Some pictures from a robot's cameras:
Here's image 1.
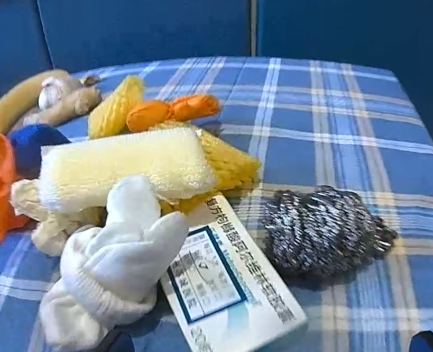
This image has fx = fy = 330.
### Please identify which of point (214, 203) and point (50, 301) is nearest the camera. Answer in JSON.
{"estimate": "point (50, 301)"}

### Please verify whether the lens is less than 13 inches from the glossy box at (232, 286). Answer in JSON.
{"estimate": true}

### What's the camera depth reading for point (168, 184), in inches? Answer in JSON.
{"estimate_in": 5.8}

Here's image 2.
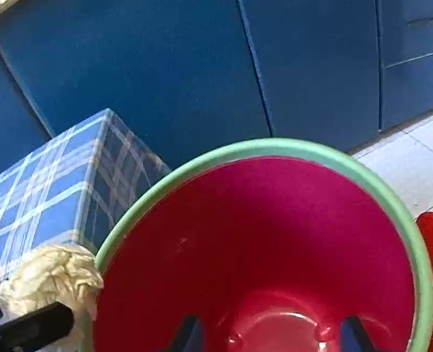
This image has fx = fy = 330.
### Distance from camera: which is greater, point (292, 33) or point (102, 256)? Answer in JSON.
{"estimate": "point (292, 33)"}

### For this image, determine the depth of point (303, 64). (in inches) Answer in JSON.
{"estimate_in": 29.6}

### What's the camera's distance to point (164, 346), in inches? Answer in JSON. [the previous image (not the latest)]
{"estimate_in": 5.3}

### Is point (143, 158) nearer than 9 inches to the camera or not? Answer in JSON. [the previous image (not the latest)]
{"estimate": true}

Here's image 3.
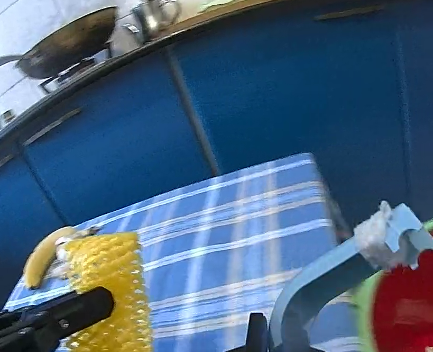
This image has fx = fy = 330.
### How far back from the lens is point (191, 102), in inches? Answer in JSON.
{"estimate_in": 25.3}

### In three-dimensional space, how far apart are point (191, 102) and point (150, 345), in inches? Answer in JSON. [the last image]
{"estimate_in": 20.8}

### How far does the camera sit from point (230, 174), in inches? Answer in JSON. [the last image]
{"estimate_in": 20.3}

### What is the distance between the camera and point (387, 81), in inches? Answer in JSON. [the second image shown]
{"estimate_in": 34.0}

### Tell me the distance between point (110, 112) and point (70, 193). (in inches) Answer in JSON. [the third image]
{"estimate_in": 8.2}

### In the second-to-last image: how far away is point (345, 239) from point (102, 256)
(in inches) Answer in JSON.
{"estimate_in": 8.1}

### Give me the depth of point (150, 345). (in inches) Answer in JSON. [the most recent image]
{"estimate_in": 7.0}

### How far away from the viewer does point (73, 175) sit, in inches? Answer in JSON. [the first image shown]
{"estimate_in": 5.7}

